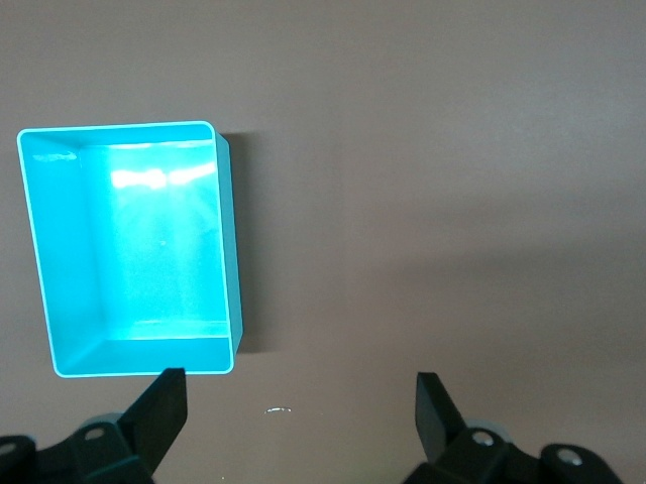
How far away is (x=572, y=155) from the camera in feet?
1.84

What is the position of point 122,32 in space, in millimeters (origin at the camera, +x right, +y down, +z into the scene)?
(-283, -297, 538)

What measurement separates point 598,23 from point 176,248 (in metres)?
0.67

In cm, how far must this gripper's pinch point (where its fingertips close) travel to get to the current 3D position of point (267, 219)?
43.3

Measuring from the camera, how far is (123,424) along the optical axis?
116 mm

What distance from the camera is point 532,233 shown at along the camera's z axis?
57.8 cm

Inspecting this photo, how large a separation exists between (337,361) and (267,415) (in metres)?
0.15

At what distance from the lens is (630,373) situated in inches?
24.12

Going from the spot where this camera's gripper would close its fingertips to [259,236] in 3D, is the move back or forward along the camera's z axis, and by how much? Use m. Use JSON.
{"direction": "forward", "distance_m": 0.418}

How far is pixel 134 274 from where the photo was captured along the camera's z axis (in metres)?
0.59

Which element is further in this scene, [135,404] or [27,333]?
[27,333]

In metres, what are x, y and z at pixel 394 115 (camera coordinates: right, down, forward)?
(0.096, -0.186, 0.553)

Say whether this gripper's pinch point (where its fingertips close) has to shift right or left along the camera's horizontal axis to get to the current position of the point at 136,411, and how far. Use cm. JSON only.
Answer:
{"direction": "left", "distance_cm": 4.7}

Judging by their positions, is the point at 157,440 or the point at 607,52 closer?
the point at 157,440

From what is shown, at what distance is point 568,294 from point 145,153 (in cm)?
66.6

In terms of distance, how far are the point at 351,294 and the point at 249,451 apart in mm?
315

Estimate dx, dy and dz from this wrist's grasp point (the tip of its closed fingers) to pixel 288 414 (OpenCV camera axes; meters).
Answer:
(-0.051, 0.210, 0.466)

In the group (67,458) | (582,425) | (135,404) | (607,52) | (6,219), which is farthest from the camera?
(582,425)

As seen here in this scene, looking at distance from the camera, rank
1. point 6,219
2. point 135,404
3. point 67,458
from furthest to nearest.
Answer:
1. point 6,219
2. point 135,404
3. point 67,458

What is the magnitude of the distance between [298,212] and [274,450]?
39.4cm

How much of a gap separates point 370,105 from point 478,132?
0.522 ft

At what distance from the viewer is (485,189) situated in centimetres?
56.8

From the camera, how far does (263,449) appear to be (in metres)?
0.64

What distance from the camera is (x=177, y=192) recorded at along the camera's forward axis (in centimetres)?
57.3

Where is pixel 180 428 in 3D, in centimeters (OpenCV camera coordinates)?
(-5.4, 6.7, 14.3)

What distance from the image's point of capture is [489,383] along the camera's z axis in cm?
61.8
